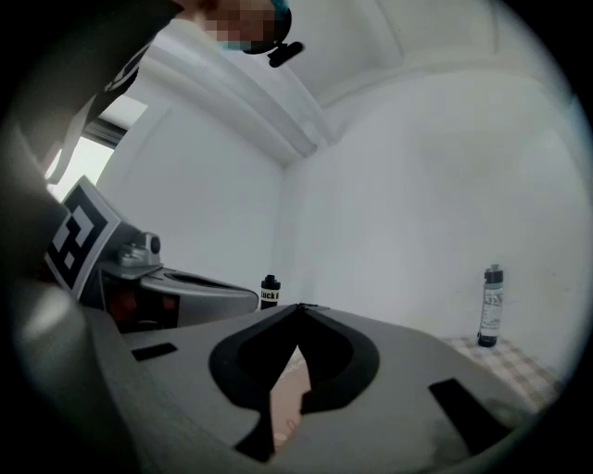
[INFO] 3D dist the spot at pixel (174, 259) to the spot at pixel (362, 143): 1.21 metres
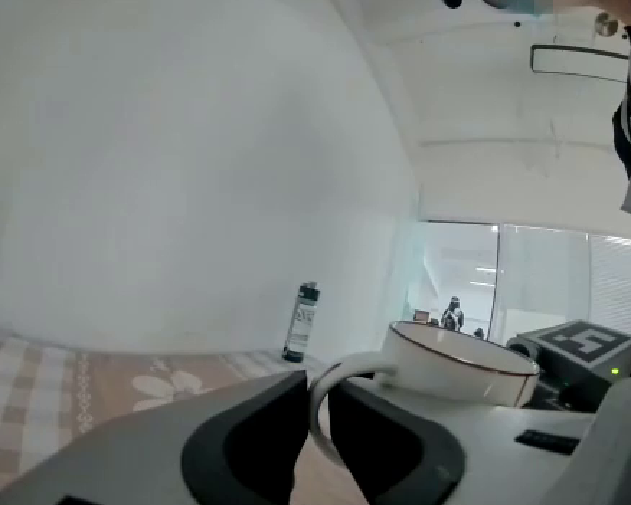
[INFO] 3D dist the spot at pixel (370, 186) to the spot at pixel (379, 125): 0.46 metres
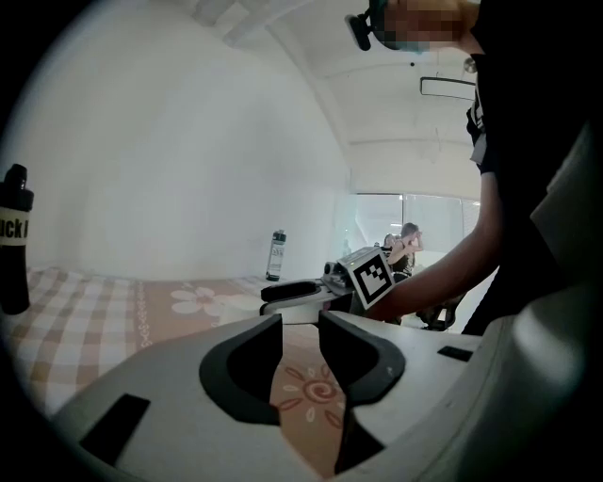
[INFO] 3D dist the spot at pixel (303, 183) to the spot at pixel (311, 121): 0.58 metres
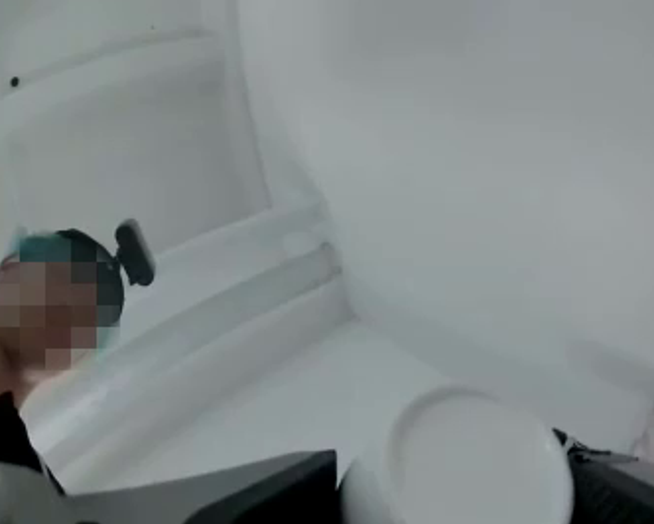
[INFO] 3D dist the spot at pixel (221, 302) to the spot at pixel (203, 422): 0.45 metres
